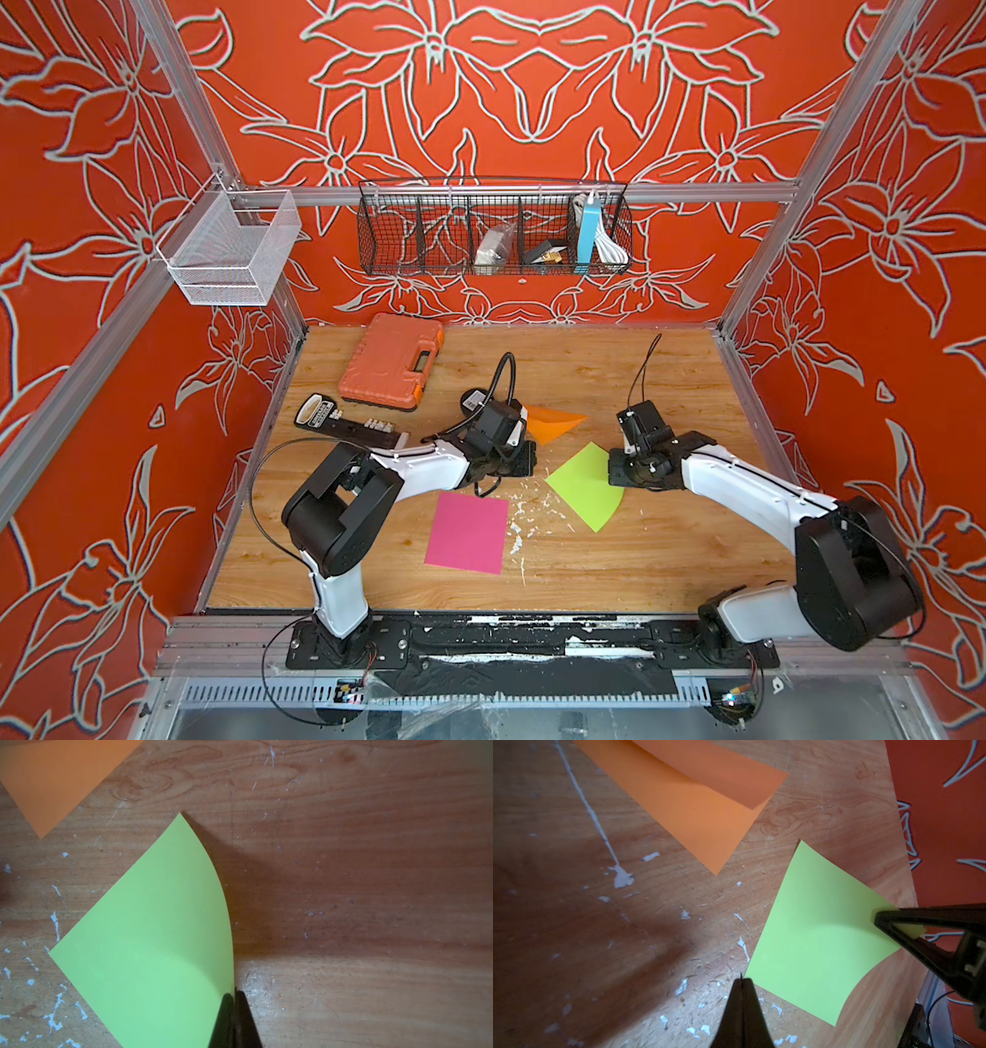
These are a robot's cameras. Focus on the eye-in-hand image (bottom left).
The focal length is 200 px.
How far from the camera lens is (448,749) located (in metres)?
0.13

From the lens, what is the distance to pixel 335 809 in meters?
0.13

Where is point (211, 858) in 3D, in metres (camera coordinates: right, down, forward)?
(-0.025, -0.023, 0.135)

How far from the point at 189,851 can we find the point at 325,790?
9.7cm

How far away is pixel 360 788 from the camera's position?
13.0 cm

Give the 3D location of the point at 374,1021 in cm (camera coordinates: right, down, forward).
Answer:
(8.6, 8.0, 14.0)

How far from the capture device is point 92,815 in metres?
0.14

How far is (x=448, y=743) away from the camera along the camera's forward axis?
0.13 metres

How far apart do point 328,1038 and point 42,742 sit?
28.6 centimetres

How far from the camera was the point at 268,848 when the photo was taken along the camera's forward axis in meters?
0.13

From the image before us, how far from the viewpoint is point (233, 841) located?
13.5 cm

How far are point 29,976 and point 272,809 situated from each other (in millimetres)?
220

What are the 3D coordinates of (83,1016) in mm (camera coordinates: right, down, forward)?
(-127, 89, 146)

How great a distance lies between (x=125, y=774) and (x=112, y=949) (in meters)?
0.12

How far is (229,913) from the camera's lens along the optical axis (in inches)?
5.42

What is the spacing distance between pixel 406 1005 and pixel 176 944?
160mm

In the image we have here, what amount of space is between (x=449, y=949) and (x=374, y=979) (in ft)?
0.16

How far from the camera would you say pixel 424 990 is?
13.7 centimetres
